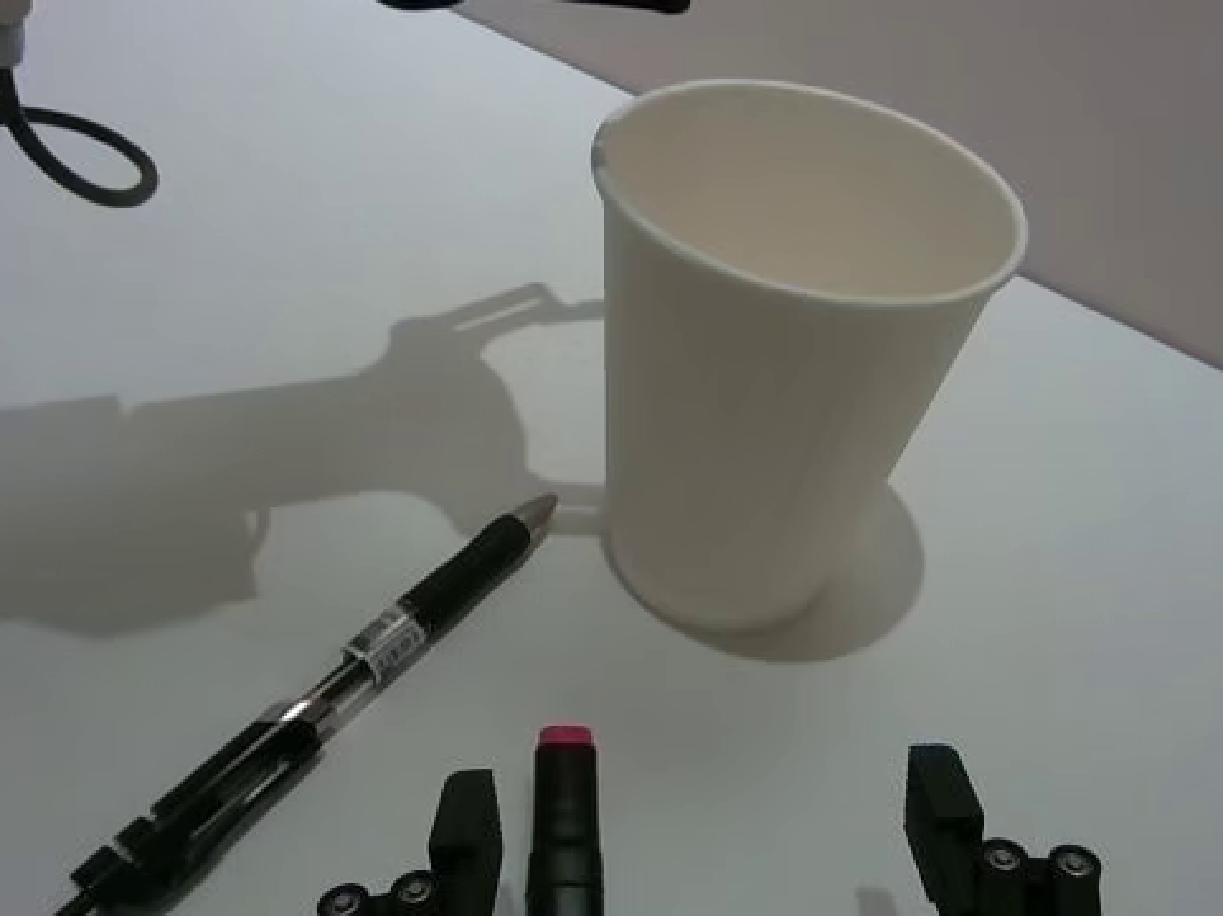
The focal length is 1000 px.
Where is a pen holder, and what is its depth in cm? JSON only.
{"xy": [787, 369], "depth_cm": 18.0}
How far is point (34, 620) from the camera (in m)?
0.234
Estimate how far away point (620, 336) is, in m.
0.207
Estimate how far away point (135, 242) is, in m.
0.343
